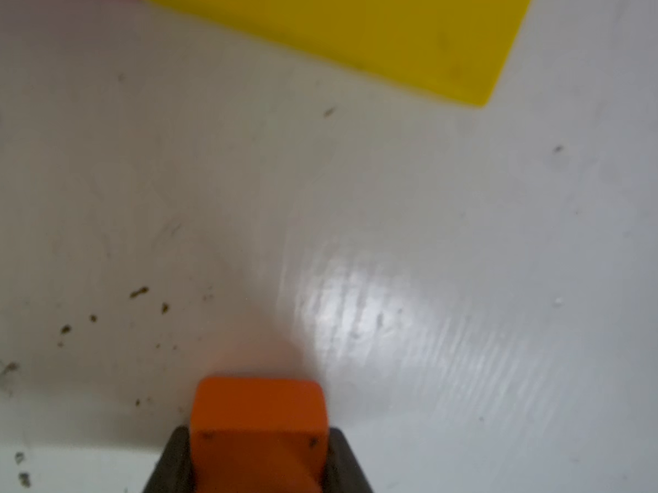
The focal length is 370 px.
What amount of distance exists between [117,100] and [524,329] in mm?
108

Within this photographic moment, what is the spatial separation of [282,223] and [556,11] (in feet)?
0.202

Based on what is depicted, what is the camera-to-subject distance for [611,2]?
0.078m

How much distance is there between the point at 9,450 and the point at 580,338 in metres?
0.150

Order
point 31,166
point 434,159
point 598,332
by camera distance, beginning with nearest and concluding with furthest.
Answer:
1. point 31,166
2. point 434,159
3. point 598,332

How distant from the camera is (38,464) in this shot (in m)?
0.083

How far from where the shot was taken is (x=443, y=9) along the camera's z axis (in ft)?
0.189

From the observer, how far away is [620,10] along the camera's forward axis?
0.259 ft

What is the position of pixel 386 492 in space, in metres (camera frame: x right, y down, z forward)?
(0.016, 0.071, 0.121)

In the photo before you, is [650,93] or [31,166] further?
[650,93]

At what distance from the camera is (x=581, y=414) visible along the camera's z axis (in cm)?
12.6

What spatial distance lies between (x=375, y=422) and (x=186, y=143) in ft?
0.280

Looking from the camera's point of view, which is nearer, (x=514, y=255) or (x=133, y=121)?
(x=133, y=121)

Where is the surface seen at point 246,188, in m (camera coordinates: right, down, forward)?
(-0.017, -0.011, 0.072)

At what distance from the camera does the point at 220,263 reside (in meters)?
0.077

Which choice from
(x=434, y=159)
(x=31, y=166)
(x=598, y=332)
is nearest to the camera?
(x=31, y=166)

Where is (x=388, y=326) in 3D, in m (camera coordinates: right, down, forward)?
(0.013, 0.018, 0.095)

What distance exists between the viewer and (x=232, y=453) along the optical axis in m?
0.076

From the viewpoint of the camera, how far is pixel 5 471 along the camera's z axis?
81 millimetres

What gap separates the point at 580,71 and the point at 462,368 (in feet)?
0.224

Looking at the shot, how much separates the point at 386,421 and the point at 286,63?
0.296ft

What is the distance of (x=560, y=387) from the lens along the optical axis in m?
0.119
